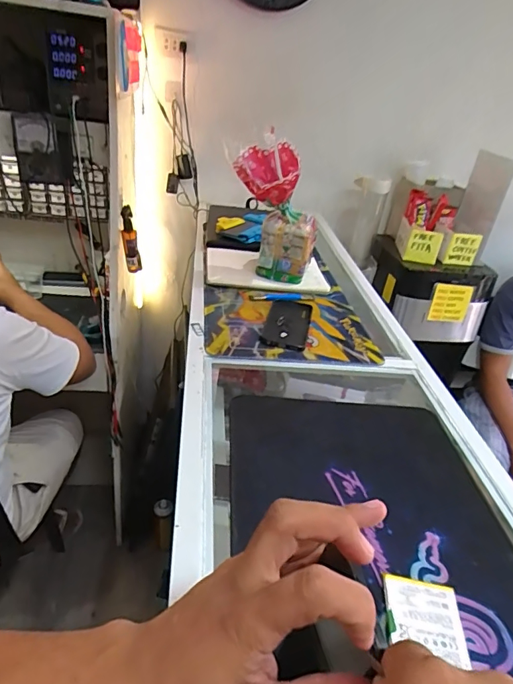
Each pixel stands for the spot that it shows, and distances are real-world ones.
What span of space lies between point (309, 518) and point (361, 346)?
23.25 inches

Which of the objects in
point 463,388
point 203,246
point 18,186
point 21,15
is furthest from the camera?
point 463,388

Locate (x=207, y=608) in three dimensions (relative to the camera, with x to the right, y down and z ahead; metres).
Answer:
(-0.026, 0.141, 0.245)

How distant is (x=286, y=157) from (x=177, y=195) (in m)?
0.706

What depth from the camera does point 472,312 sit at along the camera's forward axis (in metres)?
1.369

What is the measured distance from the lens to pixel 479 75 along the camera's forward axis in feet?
4.760

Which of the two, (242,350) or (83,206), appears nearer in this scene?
(242,350)

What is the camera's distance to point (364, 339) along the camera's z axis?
32.08 inches

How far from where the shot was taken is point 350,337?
2.719ft

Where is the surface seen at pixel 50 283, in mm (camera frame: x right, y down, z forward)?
(-653, -186, 1472)

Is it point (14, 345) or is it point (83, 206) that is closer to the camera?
point (14, 345)

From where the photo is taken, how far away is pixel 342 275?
4.137 ft

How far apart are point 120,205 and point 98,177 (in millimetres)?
205

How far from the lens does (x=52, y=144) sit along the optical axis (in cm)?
103.7

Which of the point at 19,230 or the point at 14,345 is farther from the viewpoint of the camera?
the point at 19,230

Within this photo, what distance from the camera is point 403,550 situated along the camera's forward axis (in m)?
0.463

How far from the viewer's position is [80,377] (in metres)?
1.112

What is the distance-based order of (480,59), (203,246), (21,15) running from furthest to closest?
(480,59), (203,246), (21,15)

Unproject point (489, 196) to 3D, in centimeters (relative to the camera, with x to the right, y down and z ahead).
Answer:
(67.2, -42.0, 133.8)

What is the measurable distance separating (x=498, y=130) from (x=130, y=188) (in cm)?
119.5

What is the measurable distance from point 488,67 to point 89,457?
187.5cm

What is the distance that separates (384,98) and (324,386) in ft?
3.201

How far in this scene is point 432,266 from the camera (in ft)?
4.349
